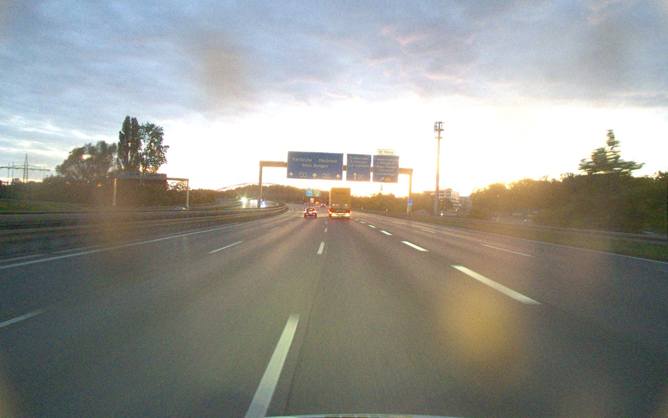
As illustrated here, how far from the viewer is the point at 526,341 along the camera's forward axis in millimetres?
6629

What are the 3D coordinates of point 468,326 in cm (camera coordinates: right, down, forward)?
(171, 153, 743)

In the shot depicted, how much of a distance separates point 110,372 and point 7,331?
2.67m

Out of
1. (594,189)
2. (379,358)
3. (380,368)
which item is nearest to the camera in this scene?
(380,368)

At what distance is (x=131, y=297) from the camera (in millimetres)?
9552

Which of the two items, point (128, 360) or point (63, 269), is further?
point (63, 269)

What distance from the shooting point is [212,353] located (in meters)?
5.90

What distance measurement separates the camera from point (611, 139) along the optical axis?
1370 inches

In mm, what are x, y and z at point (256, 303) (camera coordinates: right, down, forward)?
(-1341, 1502, 9092)

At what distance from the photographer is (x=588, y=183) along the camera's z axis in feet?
117

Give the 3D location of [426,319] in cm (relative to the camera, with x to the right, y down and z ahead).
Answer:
(120, 152, 781)

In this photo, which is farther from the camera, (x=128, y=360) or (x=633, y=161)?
(x=633, y=161)

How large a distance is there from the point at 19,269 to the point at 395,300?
31.4 ft

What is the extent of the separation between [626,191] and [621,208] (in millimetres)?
1237

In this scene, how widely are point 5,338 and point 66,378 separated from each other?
2.00 meters

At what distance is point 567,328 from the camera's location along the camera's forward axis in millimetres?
7409

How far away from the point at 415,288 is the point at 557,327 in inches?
147

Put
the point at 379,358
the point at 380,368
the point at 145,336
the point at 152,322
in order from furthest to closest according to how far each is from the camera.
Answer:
the point at 152,322
the point at 145,336
the point at 379,358
the point at 380,368

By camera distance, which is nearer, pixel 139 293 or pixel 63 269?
pixel 139 293

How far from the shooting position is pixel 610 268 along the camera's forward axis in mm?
15161

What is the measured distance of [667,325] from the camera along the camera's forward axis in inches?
304

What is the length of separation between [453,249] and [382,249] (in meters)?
2.69

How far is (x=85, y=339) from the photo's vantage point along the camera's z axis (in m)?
6.52
